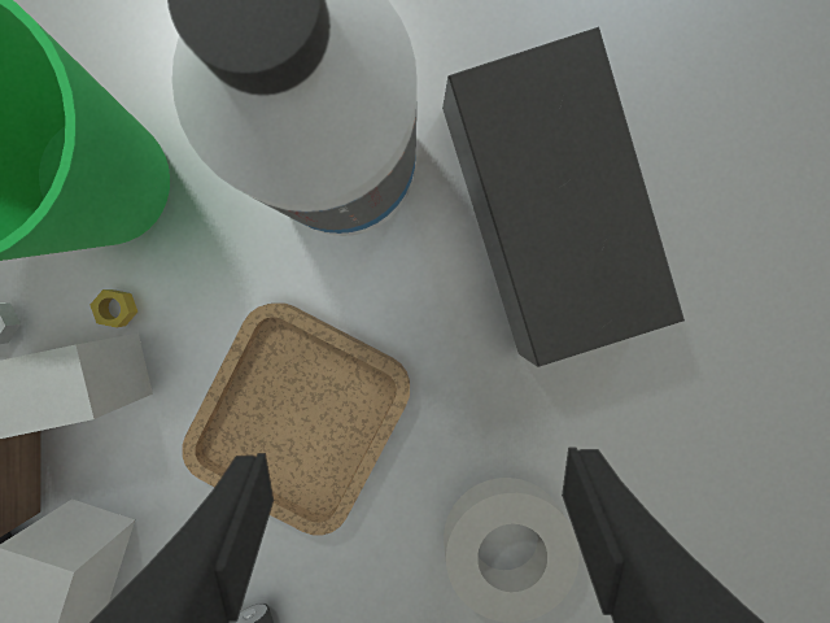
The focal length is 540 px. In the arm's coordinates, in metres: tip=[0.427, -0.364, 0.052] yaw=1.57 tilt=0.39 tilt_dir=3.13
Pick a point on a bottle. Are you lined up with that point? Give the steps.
Bottle: at (301, 104)
Spot straight below the gripper: (415, 389)
Gap right in the picture ≈ -0.025 m
Gap up in the picture ≈ 0.093 m
Picture right, in the arm's axes = (cos(yaw), sin(yaw)) = (cos(1.57), sin(1.57)) = (0.001, 1.000)
Picture up, in the arm's axes = (-sin(yaw), cos(yaw)) = (-1.000, 0.001)
Move = gap right × picture right + gap up × picture up = -0.025 × (0.001, 1.000) + 0.093 × (-1.000, 0.001) = (-0.093, -0.025) m
Goal = tip + move = (0.427, -0.364) + (-0.093, -0.025) = (0.334, -0.389) m
Length of the move = √((-0.093)² + (-0.025)²) = 0.096 m
Lined up (within 0.02 m)? 0.096 ≥ 0.02, so no
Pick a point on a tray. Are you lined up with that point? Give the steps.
Tray: at (300, 414)
Spot straight below the gripper: (415, 389)
Gap right in the picture ≈ -0.055 m
Gap up in the picture ≈ -0.011 m
Picture right, in the arm's axes = (cos(yaw), sin(yaw)) = (cos(1.57), sin(1.57)) = (0.001, 1.000)
Picture up, in the arm's axes = (-sin(yaw), cos(yaw)) = (-1.000, 0.001)
Move = gap right × picture right + gap up × picture up = -0.055 × (0.001, 1.000) + (-0.011) × (-1.000, 0.001) = (0.011, -0.055) m
Goal = tip + move = (0.427, -0.364) + (0.011, -0.055) = (0.438, -0.419) m
Length of the move = √(0.011² + (-0.055)²) = 0.056 m
Lined up (within 0.02 m)? 0.056 ≥ 0.02, so no
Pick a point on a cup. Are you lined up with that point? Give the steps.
Cup: at (97, 158)
Spot straight below the gripper: (415, 389)
Gap right in the picture ≈ -0.103 m
Gap up in the picture ≈ 0.094 m
Picture right, in the arm's axes = (cos(yaw), sin(yaw)) = (cos(1.57), sin(1.57)) = (0.001, 1.000)
Picture up, in the arm's axes = (-sin(yaw), cos(yaw)) = (-1.000, 0.001)
Move = gap right × picture right + gap up × picture up = -0.103 × (0.001, 1.000) + 0.094 × (-1.000, 0.001) = (-0.094, -0.103) m
Goal = tip + move = (0.427, -0.364) + (-0.094, -0.103) = (0.333, -0.467) m
Length of the move = √((-0.094)² + (-0.103)²) = 0.139 m
Lined up (within 0.02 m)? 0.139 ≥ 0.02, so no
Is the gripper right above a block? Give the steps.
Block: at (560, 199)
Spot straight below the gripper: (415, 389)
Gap right in the picture ≈ 0.060 m
Gap up in the picture ≈ 0.083 m
Picture right, in the arm's axes = (cos(yaw), sin(yaw)) = (cos(1.57), sin(1.57)) = (0.001, 1.000)
Picture up, in the arm's axes = (-sin(yaw), cos(yaw)) = (-1.000, 0.001)
Move = gap right × picture right + gap up × picture up = 0.060 × (0.001, 1.000) + 0.083 × (-1.000, 0.001) = (-0.083, 0.060) m
Goal = tip + move = (0.427, -0.364) + (-0.083, 0.060) = (0.344, -0.304) m
Length of the move = √((-0.083)² + 0.060²) = 0.102 m
Lined up (within 0.02 m)? 0.102 ≥ 0.02, so no
